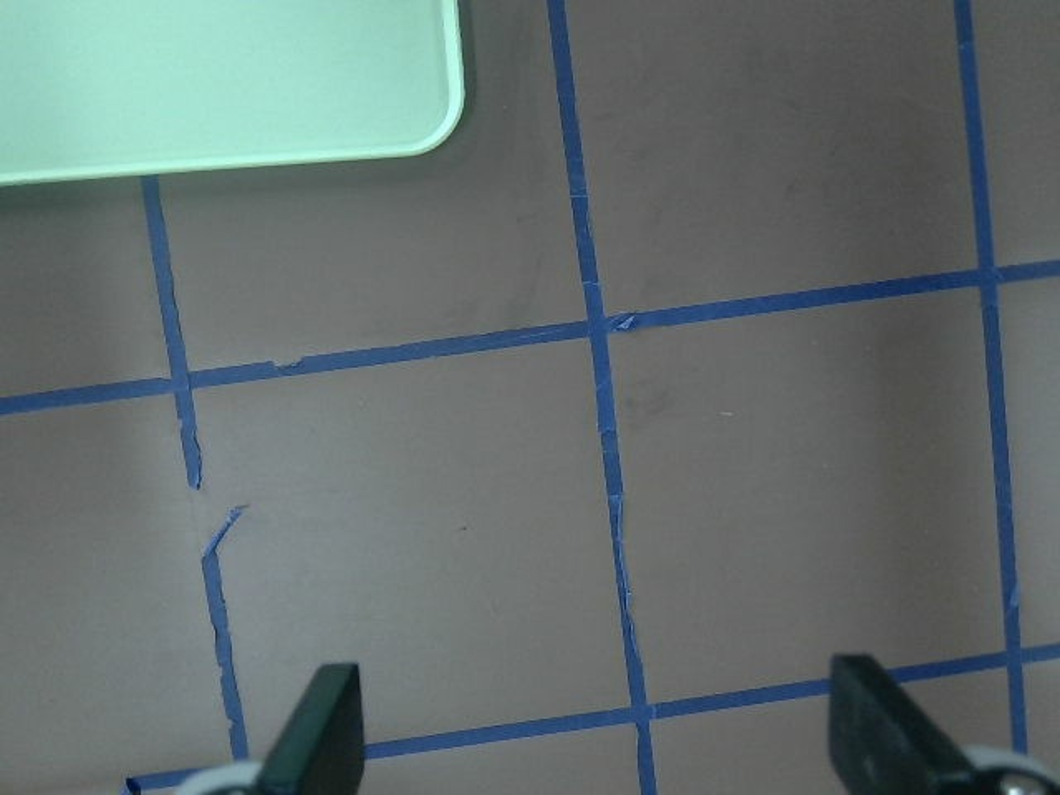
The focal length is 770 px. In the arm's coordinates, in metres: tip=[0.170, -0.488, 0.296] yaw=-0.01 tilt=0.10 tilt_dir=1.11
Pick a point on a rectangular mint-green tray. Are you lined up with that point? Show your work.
Rectangular mint-green tray: at (116, 86)
Where the gripper would land: (537, 489)
Gap right in the image ≈ -0.230 m
Gap up in the image ≈ 0.235 m
Image right, in the arm's axes = (cos(yaw), sin(yaw)) = (cos(-0.01), sin(-0.01)) = (1.000, -0.010)
Image up, in the arm's axes = (-sin(yaw), cos(yaw)) = (0.010, 1.000)
Move = gap right × image right + gap up × image up = -0.230 × (1.000, -0.010) + 0.235 × (0.010, 1.000) = (-0.228, 0.237) m
Target = tip + move = (0.170, -0.488) + (-0.228, 0.237) = (-0.058, -0.251) m
Distance to move = √((-0.228)² + 0.237²) = 0.329 m
Lined up (within 0.02 m)? 0.329 ≥ 0.02, so no
